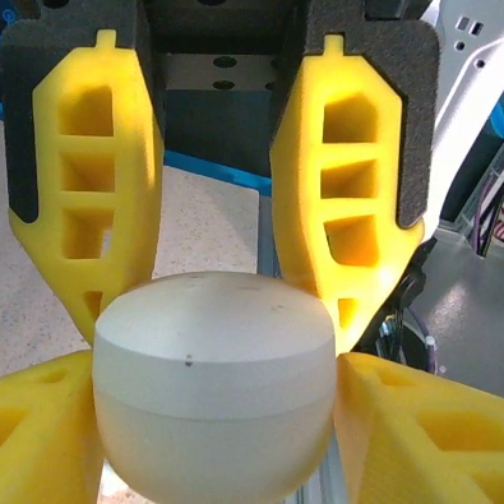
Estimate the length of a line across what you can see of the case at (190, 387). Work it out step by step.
Actual size: about 3.6 cm
Opposite edges: (93, 387), (336, 387)
Size in pixels = 336 - 93 = 243 px
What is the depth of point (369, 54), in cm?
9.1
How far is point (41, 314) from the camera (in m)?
0.437
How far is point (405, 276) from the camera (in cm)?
41.5
